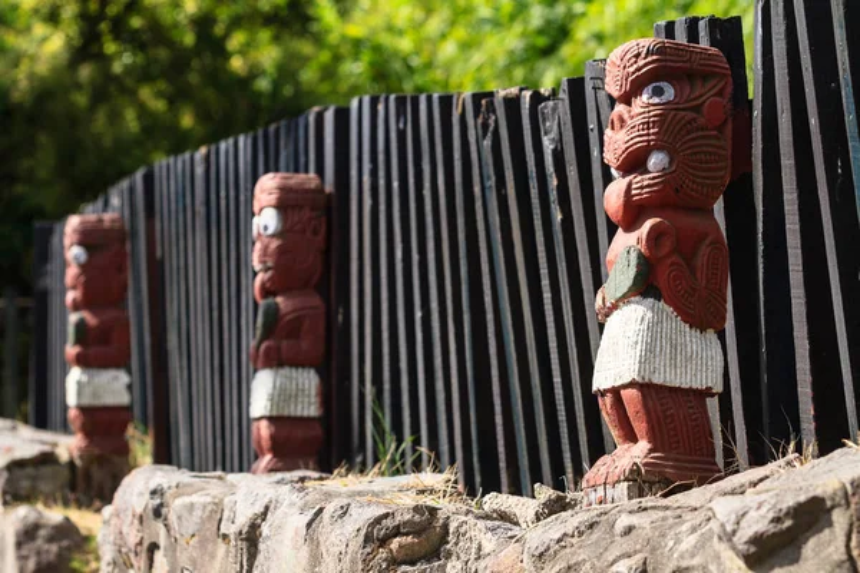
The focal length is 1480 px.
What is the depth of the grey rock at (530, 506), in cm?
435.5
